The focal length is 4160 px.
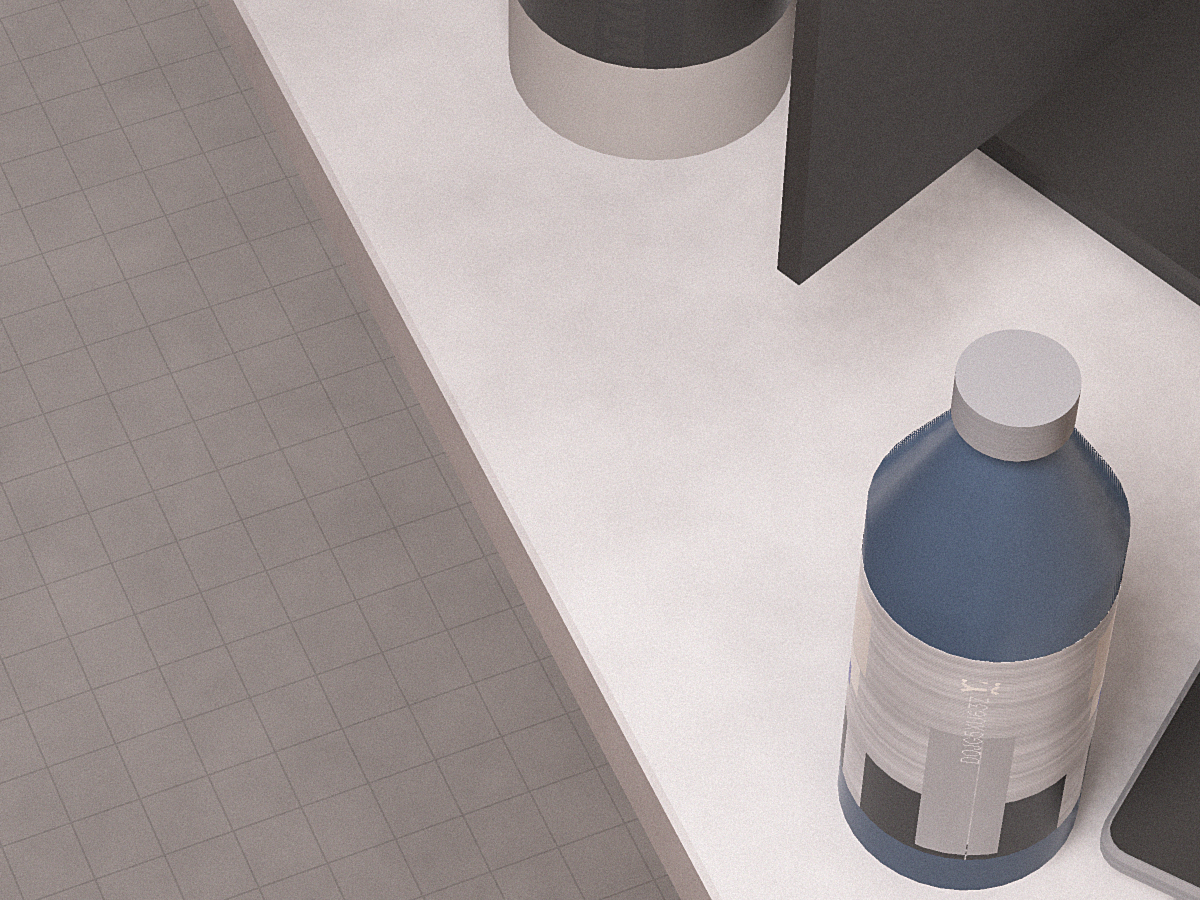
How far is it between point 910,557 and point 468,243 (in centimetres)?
27.1

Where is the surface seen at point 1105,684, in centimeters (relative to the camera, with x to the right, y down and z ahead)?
(13.9, 6.4, 114.3)

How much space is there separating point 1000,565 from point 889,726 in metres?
0.08

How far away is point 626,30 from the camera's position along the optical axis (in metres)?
1.22

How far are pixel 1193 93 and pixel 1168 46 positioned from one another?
21 mm

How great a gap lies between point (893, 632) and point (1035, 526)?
0.173 ft

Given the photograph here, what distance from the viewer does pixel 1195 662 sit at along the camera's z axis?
1.15 metres

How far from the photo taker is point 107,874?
1.97 meters

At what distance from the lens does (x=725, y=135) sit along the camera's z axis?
126.2 cm

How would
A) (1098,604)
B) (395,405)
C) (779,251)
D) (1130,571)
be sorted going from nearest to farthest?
(1098,604) < (779,251) < (1130,571) < (395,405)

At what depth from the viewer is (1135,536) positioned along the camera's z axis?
1.18 meters

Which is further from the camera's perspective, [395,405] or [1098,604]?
[395,405]

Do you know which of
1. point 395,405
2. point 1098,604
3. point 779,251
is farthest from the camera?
point 395,405

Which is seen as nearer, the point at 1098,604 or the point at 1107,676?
the point at 1098,604

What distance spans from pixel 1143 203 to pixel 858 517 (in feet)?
0.47

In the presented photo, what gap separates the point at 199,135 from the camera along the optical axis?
226.2cm

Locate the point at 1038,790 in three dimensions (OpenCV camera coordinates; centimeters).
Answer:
(11.3, 8.8, 107.1)

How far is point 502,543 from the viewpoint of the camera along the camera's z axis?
47.04 inches

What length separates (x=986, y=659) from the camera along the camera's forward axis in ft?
3.34

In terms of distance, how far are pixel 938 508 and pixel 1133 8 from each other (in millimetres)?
214

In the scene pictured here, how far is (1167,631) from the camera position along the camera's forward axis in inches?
45.45

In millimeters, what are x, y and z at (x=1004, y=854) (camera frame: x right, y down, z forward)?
(106, 106, 1089)

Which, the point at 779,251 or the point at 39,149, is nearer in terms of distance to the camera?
the point at 779,251
